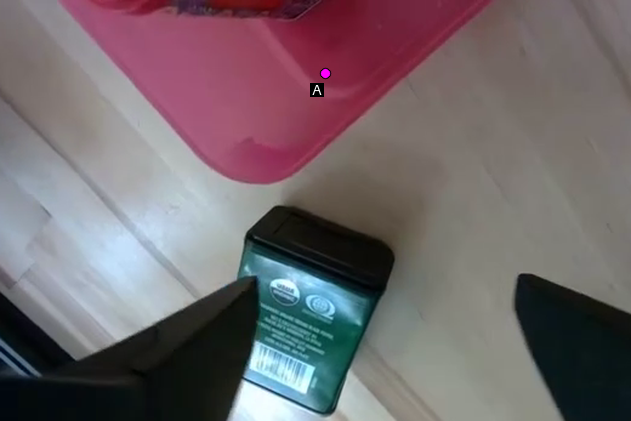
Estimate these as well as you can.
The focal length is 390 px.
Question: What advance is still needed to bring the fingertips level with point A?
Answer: Approximately 5.7 centimeters.

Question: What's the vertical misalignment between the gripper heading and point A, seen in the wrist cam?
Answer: Just 5.7 centimeters up.

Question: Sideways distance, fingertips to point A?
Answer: I'd say 2.0 centimeters left.

